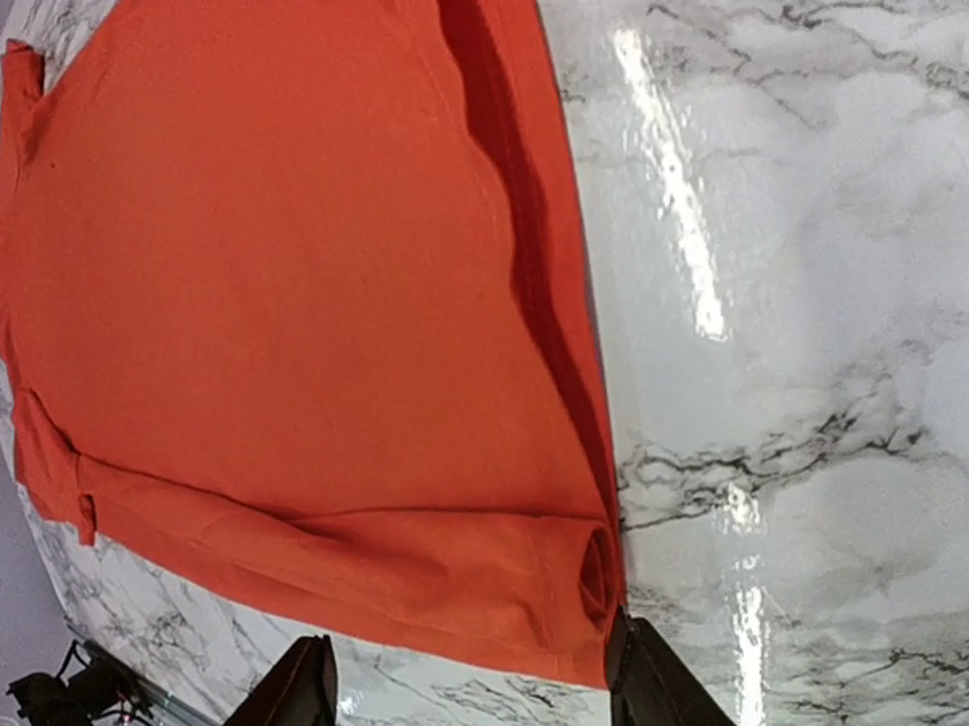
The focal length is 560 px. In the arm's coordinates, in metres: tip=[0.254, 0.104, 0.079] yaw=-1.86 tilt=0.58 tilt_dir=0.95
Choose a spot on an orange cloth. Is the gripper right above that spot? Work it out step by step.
Orange cloth: at (288, 298)
Spot straight below the gripper: (582, 515)
Gap right in the image ≈ -0.114 m
Gap up in the image ≈ 0.053 m
Image right, in the arm's axes = (cos(yaw), sin(yaw)) = (cos(-1.86), sin(-1.86)) = (-0.285, -0.958)
Image up, in the arm's axes = (-sin(yaw), cos(yaw)) = (0.958, -0.285)
Move = gap right × image right + gap up × image up = -0.114 × (-0.285, -0.958) + 0.053 × (0.958, -0.285) = (0.083, 0.094) m
New position = tip + move = (0.254, 0.104) + (0.083, 0.094) = (0.337, 0.198) m
Distance to move = √(0.083² + 0.094²) = 0.125 m
Lined up (within 0.02 m)? 0.125 ≥ 0.02, so no
